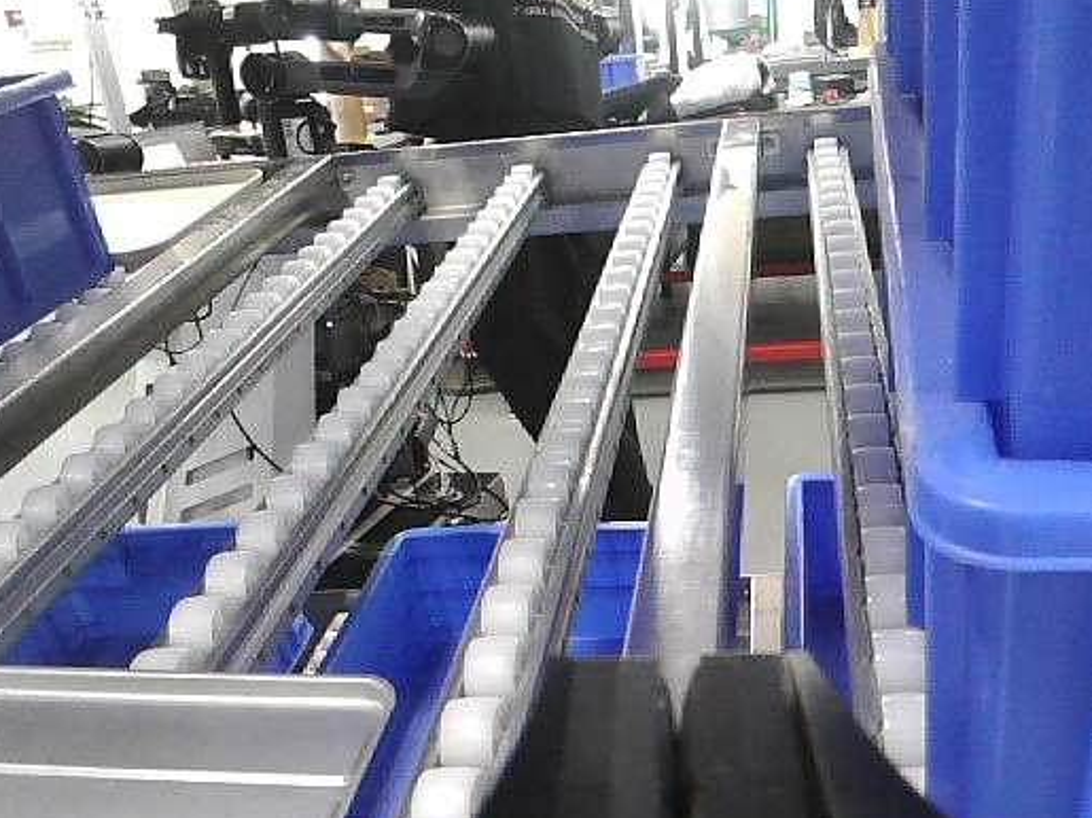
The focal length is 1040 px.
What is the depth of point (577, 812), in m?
0.084
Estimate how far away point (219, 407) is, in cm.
70.8
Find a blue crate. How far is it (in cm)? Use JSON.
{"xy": [45, 246], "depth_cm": 83.8}
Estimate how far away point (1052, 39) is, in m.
0.195
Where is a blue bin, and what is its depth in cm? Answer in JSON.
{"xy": [408, 617], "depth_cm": 139.1}
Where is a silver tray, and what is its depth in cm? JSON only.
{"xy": [168, 808], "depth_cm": 35.2}
